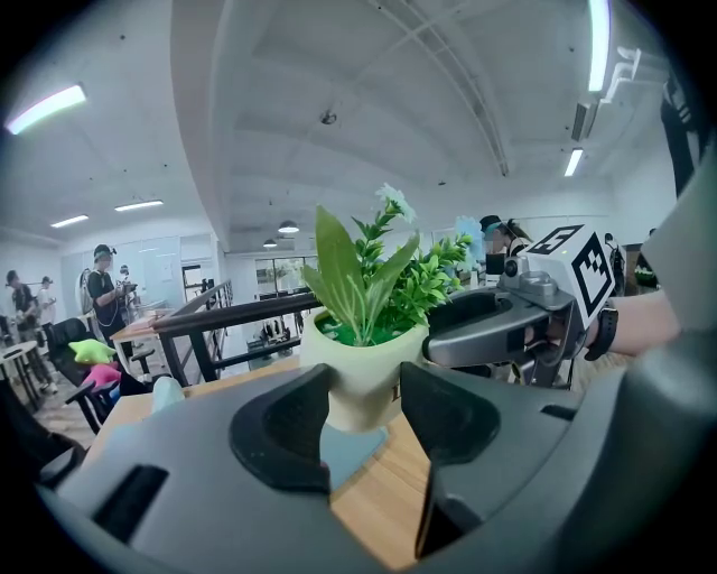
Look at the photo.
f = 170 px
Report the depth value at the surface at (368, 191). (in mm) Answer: The depth is 4924 millimetres.
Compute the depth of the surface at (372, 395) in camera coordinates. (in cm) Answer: I'd estimate 9.7 centimetres.
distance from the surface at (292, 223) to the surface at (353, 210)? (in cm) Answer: 282.5 centimetres
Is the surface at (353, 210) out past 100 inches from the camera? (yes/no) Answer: yes
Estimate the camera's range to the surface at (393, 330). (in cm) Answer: Somewhere near 11.1 centimetres.
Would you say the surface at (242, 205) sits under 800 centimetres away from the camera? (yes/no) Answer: yes
